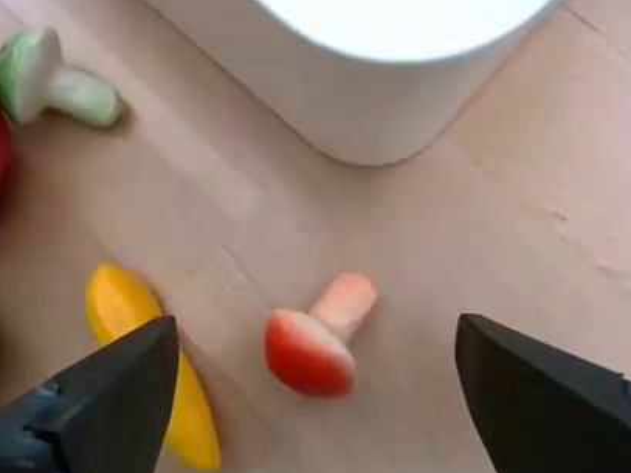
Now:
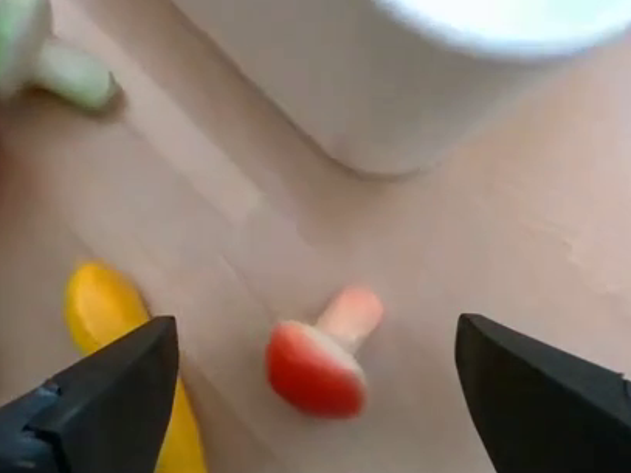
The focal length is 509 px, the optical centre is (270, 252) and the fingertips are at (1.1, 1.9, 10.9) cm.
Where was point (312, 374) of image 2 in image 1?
[304, 359]
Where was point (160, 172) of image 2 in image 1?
[166, 179]
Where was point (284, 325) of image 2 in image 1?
[279, 315]
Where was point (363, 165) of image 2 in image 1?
[353, 159]
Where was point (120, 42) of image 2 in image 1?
[124, 60]
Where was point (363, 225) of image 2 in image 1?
[356, 214]
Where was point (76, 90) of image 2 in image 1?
[87, 111]
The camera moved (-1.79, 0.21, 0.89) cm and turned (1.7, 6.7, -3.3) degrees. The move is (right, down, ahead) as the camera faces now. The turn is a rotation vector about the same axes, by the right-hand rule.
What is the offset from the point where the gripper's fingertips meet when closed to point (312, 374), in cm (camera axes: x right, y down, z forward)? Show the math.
Match in image 1: (304, 359)
Lens distortion: small
Corrected for the turn = (304, 359) rotated by (-1.7, -6.7, 3.3) degrees = (238, 375)
Parallax in x = 238 − 312 = -74 px
Pixels from centre = 238 − 270 = -32 px
Depth = (focal length × move right − pixels from centre × move ahead) / parallax = (509 × (-1.79) − (-32) × 0.89) / (-74) = (-911.11 − (-28.48)) / (-74) = -882.63 / (-74) = 11.9 cm
Right of the camera = (x − centre x) × depth / focal length = (312 − 270) × 11.9 / 509 = 1.0 cm
Down from the camera = (y − centre y) × depth / focal length = (374 − 252) × 11.9 / 509 = 2.9 cm
Offset = (right, down, depth) − fingertips = (1.0, 2.9, 11.9) − (1.1, 1.9, 10.9) = (-0.1, 1.0, 1.0) cm
Would the fingertips close on that exact spot? maybe
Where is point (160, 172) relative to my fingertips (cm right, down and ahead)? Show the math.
Match in image 1: (166, 179)
Lens distortion: small
Corrected for the turn = (166, 179) rotated by (-1.7, -6.7, 3.3) degrees = (107, 185)
Parallax in x = 107 − 160 = -53 px
Pixels from centre = 107 − 270 = -163 px
Depth = (focal length × move right − pixels from centre × move ahead) / parallax = (509 × (-1.79) − (-163) × 0.89) / (-53) = (-911.11 − (-145.07)) / (-53) = -766.04 / (-53) = 14.5 cm
Right of the camera = (x − centre x) × depth / focal length = (160 − 270) × 14.5 / 509 = -3.1 cm
Down from the camera = (y − centre y) × depth / focal length = (172 − 252) × 14.5 / 509 = -2.3 cm
Offset = (right, down, depth) − fingertips = (-3.1, -2.3, 14.5) − (1.1, 1.9, 10.9) = (-4.2, -4.2, 3.6) cm
Would the fingertips close on that exact spot? no
